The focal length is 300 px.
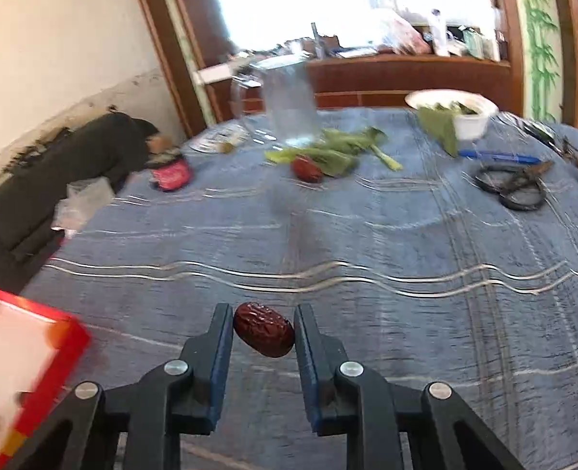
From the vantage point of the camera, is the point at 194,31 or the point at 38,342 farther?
the point at 194,31

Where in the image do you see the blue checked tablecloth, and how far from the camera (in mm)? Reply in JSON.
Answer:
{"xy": [409, 258], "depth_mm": 231}

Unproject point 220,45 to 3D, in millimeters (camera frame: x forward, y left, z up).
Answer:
(1172, 301, 904)

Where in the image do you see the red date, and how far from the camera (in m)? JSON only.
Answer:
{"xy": [264, 330], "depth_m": 0.112}

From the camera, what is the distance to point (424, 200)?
0.288 metres

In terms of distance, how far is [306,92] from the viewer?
394 millimetres

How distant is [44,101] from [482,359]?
1621 millimetres

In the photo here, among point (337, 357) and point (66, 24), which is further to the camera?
point (66, 24)

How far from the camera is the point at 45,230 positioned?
2.743 feet

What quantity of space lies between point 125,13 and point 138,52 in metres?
0.269

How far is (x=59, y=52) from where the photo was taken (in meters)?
0.894

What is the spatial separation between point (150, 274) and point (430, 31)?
975mm

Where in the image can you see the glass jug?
(286, 99)

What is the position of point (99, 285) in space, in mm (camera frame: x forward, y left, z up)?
(282, 213, -57)

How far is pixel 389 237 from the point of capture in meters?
0.256

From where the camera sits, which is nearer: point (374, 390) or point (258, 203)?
point (374, 390)

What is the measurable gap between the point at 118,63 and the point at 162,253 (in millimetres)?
1508

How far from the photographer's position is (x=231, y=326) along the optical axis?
0.105 meters

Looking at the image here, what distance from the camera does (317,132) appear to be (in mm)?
432

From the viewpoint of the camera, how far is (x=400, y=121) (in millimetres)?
484
